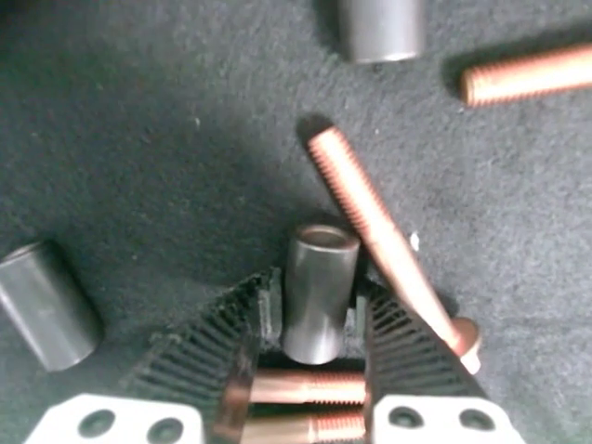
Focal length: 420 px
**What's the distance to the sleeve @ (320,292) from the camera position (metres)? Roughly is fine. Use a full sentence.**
Looking through the camera, the sleeve @ (320,292) is about 0.12 metres away.

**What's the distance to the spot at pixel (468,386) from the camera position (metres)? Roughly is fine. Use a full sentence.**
Looking through the camera, the spot at pixel (468,386) is about 0.08 metres away.

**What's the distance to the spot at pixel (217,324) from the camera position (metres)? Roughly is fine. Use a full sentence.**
Looking through the camera, the spot at pixel (217,324) is about 0.10 metres away.

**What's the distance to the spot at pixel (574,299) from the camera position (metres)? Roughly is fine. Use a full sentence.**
Looking through the camera, the spot at pixel (574,299) is about 0.15 metres away.

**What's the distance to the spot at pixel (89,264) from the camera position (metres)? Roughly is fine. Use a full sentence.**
Looking through the camera, the spot at pixel (89,264) is about 0.15 metres away.

